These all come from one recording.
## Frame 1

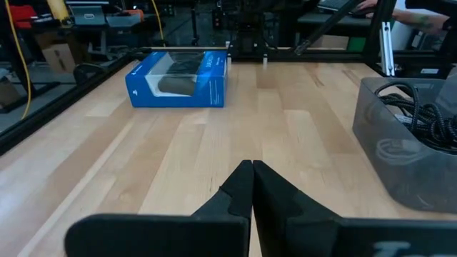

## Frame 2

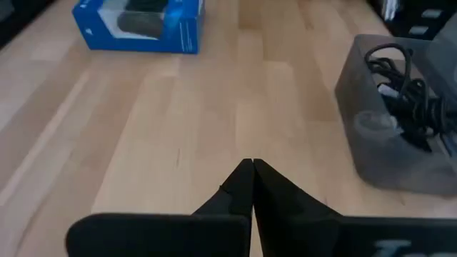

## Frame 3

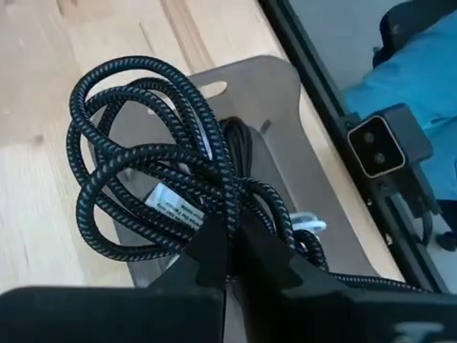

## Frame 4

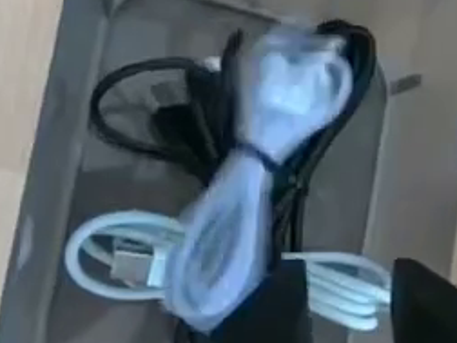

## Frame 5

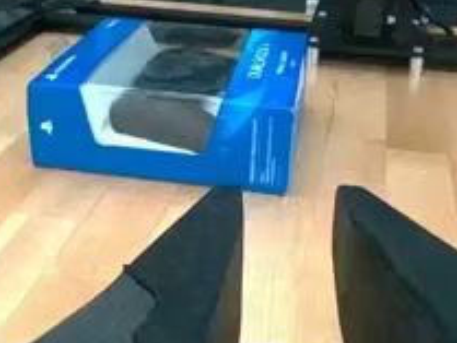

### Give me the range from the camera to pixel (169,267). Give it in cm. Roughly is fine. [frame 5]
8 centimetres.

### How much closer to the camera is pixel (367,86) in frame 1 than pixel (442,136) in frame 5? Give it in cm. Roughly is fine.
25 centimetres.

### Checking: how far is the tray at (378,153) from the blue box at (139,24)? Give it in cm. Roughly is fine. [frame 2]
37 centimetres.

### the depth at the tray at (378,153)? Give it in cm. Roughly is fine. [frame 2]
24 centimetres.

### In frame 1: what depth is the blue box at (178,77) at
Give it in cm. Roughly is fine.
43 centimetres.

